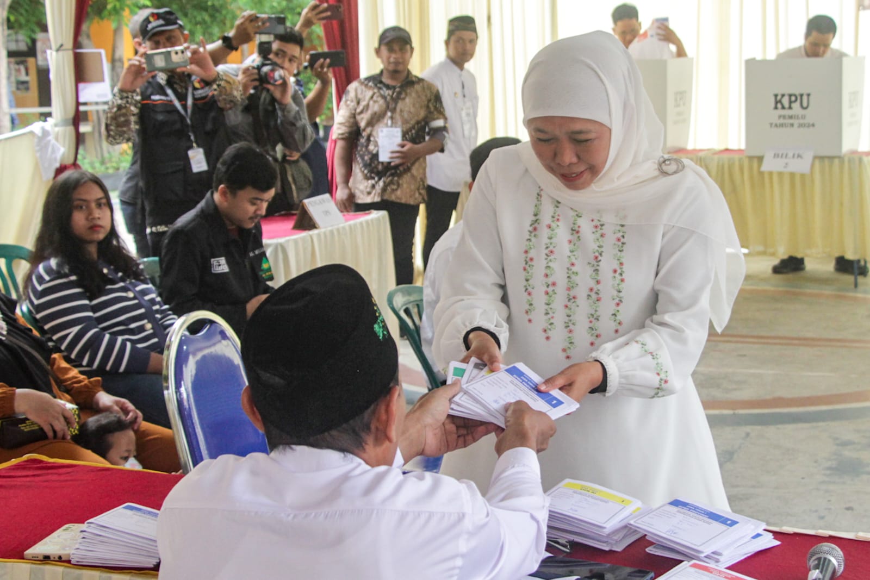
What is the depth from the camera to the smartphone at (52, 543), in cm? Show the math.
Edge pixels: (30, 560), (84, 524)
Actual size parallel to the image plane ~ 11.4 cm
Size in the image = sqrt((84 - 30)**2 + (560 - 524)**2) = 65 px
Focal length ~ 880 px
Distance from the camera = focal length * actual size / size in the image = 880 * 11.4 / 65 = 154.3 cm
